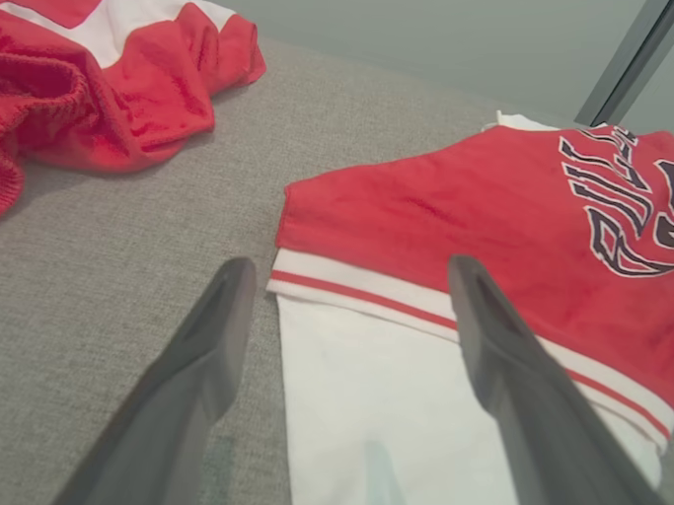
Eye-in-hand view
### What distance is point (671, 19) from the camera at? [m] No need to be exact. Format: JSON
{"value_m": 0.59}

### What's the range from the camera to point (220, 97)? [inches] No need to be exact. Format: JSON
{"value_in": 11}

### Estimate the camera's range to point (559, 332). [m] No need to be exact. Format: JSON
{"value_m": 0.18}

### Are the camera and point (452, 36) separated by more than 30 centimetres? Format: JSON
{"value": true}

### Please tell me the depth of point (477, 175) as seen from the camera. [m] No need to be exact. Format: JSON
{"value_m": 0.21}

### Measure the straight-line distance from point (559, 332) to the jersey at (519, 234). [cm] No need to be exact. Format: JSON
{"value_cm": 4}

